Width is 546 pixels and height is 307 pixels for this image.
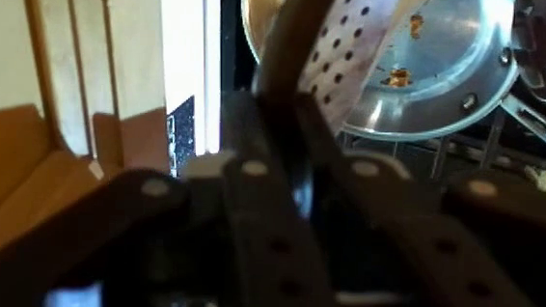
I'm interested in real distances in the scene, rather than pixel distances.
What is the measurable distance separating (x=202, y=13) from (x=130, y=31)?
49.8 cm

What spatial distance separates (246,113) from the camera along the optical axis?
0.530ft

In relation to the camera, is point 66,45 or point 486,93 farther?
point 486,93

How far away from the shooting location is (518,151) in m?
0.818

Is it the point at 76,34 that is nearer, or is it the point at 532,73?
the point at 76,34

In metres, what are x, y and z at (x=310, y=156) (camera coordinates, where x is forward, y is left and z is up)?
(0.142, -0.007, 0.000)

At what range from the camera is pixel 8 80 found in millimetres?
175

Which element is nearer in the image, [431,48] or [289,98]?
[289,98]

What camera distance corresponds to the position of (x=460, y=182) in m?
0.127

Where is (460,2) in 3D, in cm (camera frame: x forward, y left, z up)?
(72.8, -18.1, 15.0)

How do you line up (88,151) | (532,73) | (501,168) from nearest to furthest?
(88,151) < (532,73) < (501,168)

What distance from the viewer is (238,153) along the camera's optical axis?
13.7cm

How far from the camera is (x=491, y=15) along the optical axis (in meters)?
0.722

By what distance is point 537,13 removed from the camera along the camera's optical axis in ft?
1.581

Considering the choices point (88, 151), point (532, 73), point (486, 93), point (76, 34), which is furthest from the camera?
point (486, 93)

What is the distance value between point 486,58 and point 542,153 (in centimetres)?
13.6

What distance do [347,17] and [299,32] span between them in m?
0.015

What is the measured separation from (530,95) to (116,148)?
1.983 feet

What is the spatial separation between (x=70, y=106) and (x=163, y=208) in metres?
0.096

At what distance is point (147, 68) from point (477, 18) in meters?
0.568

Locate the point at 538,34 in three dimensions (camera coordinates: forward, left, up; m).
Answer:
(0.482, -0.166, 0.077)

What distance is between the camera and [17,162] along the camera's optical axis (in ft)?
0.618

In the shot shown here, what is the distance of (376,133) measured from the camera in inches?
31.15
